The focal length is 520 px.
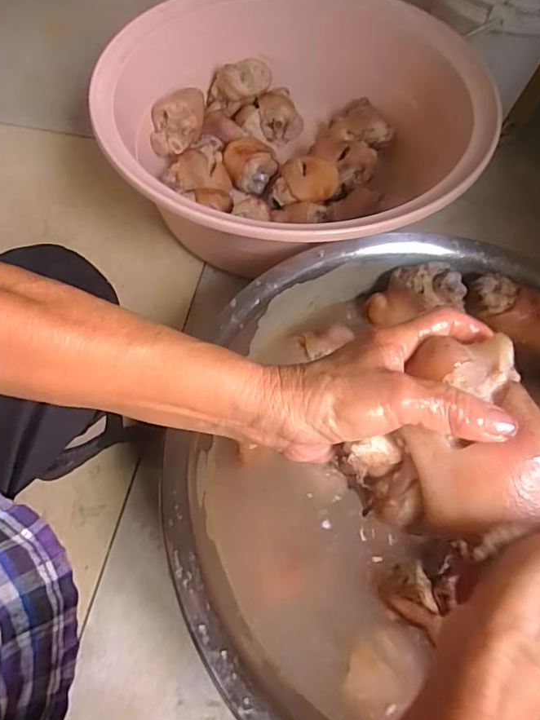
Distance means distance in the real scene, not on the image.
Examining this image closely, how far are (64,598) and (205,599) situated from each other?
0.449 feet

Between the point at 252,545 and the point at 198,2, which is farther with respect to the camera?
the point at 198,2

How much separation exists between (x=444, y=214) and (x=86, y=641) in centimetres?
81.5

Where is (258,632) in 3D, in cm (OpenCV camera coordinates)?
(-1.2, 24.1, 50.7)

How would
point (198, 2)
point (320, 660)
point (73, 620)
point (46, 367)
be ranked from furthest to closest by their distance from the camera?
point (198, 2), point (320, 660), point (73, 620), point (46, 367)

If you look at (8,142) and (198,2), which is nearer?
(198,2)

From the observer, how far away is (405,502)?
264 mm

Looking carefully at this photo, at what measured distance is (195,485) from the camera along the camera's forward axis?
503mm

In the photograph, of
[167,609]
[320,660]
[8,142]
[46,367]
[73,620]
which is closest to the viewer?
[46,367]

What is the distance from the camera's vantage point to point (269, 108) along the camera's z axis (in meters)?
0.845

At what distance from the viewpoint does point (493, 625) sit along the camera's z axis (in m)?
0.211

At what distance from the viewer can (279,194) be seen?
770 millimetres

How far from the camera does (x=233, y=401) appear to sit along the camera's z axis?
0.246 metres

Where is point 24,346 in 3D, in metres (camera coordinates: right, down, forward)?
(-0.111, -0.007, 0.228)

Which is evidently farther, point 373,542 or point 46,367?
point 373,542

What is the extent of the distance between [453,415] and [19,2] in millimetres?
1541

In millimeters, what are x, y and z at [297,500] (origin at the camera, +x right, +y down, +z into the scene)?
(26, 139, 556)

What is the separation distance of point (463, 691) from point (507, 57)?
0.861 metres

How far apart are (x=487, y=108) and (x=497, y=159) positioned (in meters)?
0.335

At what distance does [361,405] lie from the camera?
0.241 m

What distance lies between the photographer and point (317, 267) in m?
0.603

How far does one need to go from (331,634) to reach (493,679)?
0.330 metres

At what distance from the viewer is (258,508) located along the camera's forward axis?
552 millimetres
